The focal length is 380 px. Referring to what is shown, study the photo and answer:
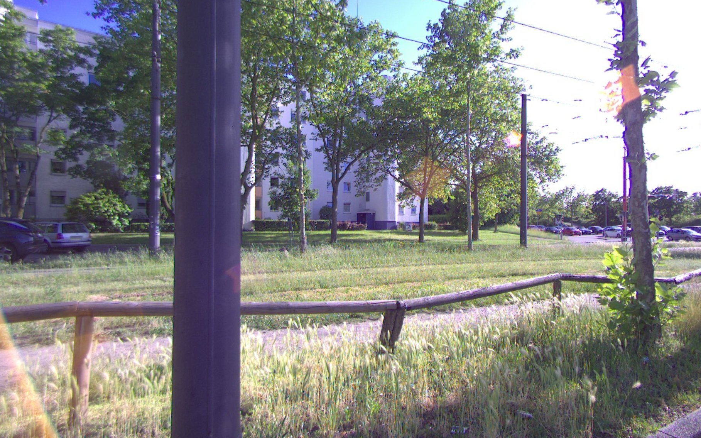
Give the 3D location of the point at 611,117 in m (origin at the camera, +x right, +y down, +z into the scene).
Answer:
(3.26, -1.21, 4.69)

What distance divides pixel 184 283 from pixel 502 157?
102 ft

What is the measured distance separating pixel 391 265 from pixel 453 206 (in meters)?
38.5

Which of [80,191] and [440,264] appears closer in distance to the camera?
[440,264]

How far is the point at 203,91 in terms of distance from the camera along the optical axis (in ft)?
6.12

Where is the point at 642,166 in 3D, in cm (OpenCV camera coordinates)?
(330, -57, 423)

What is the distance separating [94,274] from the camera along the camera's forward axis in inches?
362

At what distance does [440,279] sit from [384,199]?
43.0 m

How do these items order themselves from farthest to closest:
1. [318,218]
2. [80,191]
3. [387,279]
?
[318,218] > [80,191] > [387,279]

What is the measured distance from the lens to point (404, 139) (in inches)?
1144

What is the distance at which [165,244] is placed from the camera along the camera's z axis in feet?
6.14

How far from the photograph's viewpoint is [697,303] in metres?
5.12

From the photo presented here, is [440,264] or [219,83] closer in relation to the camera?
[219,83]

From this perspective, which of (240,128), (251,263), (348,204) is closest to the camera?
(251,263)

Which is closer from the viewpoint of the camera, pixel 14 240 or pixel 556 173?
pixel 14 240

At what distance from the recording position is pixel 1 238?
13.4 meters

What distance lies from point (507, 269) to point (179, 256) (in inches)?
408

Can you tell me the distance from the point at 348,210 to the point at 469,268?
42847 mm

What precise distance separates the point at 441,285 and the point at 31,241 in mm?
14551

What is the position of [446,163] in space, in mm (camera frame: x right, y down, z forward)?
(8510, -4731, 33422)

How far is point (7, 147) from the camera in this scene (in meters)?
27.9

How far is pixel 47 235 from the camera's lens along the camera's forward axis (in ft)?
45.9

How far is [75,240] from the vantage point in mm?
18054
